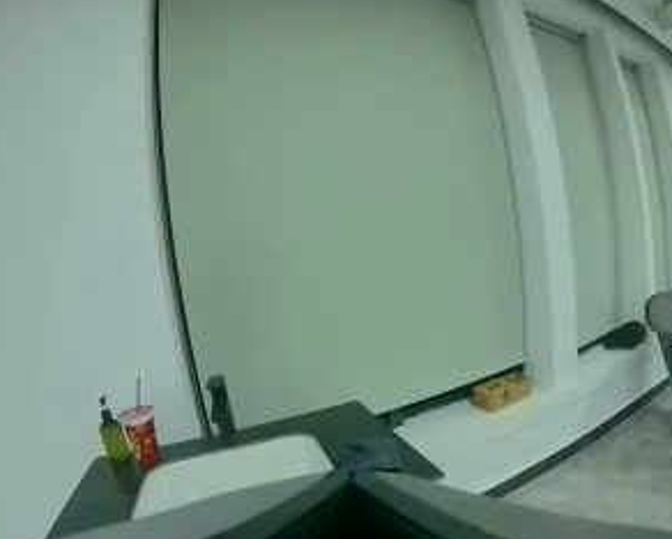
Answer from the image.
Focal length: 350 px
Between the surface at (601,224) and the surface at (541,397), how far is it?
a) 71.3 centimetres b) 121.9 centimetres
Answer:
b
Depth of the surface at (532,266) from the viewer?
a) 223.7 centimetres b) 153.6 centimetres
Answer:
b
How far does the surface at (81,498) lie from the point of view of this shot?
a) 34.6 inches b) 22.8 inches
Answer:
b
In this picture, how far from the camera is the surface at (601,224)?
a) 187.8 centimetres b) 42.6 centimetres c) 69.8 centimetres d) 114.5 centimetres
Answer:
a
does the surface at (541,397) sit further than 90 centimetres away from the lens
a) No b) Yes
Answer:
b
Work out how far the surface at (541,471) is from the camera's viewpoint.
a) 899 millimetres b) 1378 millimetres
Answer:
b
